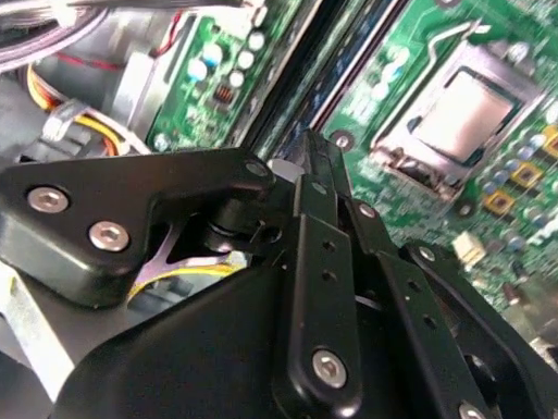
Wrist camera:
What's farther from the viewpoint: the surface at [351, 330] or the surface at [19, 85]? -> the surface at [19, 85]
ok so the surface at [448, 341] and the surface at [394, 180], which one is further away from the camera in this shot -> the surface at [394, 180]
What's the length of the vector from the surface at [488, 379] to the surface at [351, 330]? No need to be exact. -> 5 cm
